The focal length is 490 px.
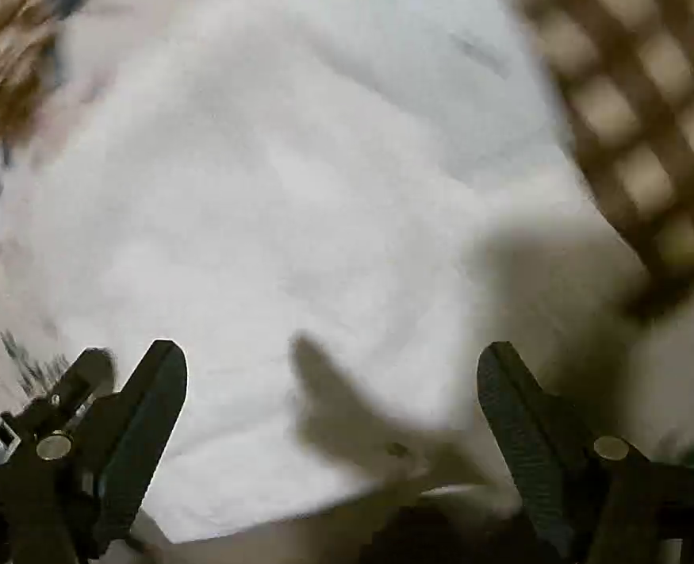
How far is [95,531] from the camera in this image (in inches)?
2.46

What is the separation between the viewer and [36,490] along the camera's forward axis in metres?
0.061

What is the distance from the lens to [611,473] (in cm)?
6.8

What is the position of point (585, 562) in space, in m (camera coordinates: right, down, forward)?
(0.033, 0.040, 0.053)

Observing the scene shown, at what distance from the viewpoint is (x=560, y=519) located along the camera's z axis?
0.068 m

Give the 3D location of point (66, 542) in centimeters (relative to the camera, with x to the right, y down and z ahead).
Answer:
(-3.8, 3.8, 5.2)

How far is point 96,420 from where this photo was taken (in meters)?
0.080

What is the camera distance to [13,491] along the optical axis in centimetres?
6.0

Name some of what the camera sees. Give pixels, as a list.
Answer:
- white pants [303, 174]

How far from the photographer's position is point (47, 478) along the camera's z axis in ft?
0.209

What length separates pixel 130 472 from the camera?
0.256 ft
